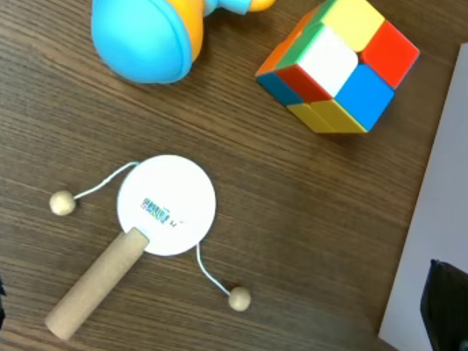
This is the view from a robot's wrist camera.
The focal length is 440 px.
| the wooden stick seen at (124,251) side relative to gripper (left/right) | left |
| shift to point the fingers at the colour cube (centimeters) | 5 to the right; 1 up |
| the white disc rattle L-R distance from jaws (centimeters) | 2 to the left |
| distance camera to the wooden stick (centimeters) | 21 |
